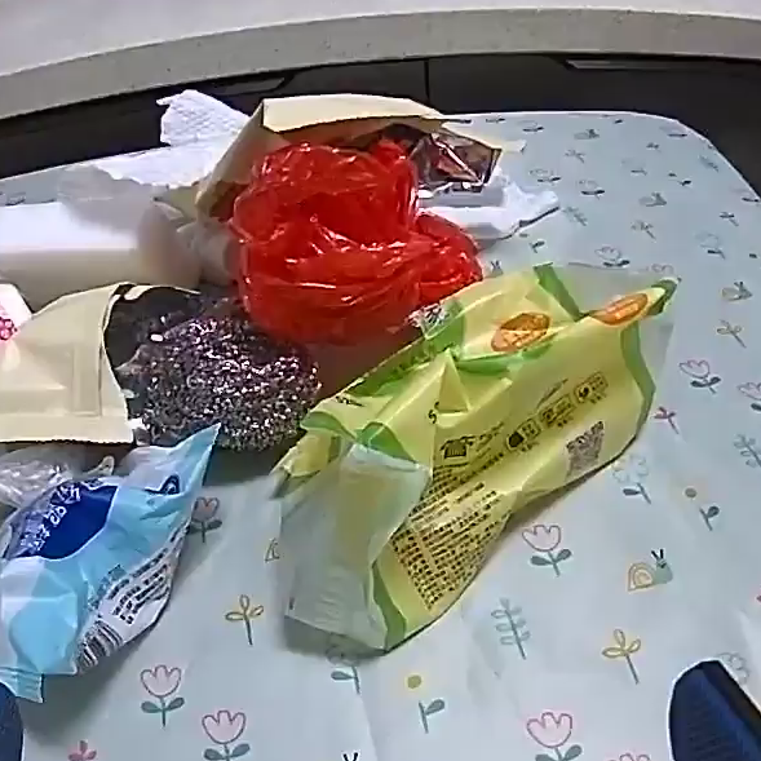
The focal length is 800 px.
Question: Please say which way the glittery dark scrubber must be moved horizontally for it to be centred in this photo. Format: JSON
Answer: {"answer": "right"}

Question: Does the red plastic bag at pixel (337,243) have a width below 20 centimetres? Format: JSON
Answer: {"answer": true}

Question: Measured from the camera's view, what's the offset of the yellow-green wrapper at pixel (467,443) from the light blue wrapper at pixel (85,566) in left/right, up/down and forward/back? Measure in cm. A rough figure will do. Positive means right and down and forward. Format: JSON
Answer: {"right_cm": 13, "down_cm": -4, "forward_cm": -1}

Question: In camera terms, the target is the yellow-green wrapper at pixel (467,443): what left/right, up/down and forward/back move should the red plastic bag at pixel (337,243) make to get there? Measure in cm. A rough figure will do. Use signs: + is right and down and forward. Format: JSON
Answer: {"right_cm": 4, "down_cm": 8, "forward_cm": -4}

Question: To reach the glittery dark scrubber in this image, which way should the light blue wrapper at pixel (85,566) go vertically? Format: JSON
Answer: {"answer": "up"}

